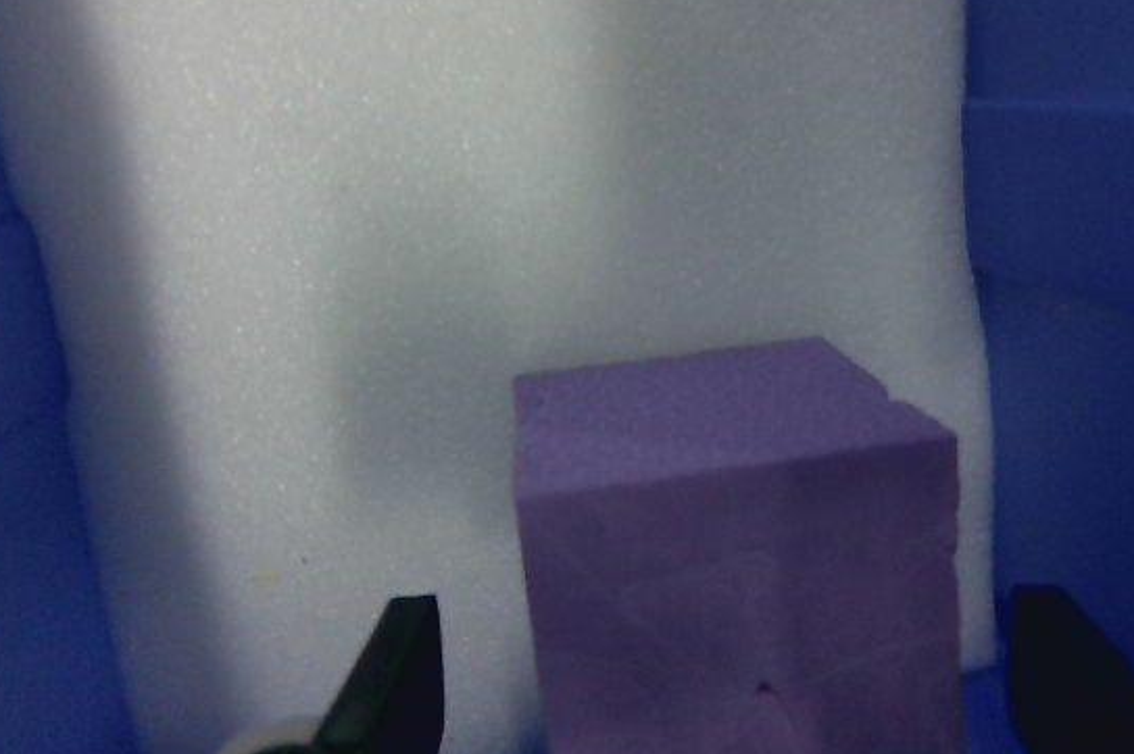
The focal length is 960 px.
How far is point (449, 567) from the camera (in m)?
0.183
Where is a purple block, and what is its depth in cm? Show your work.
Location: (736, 515)
Edge pixels: (525, 560), (952, 553)
Size in pixels = √((952 − 525)² + (560 − 553)²) = 427 px
Physical size ≈ 5.7 cm
Depth = focal length × physical size ÷ size in pixels = 960 × 5.7 ÷ 427 = 12.8 cm
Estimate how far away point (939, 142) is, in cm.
18.3
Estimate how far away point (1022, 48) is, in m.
0.164
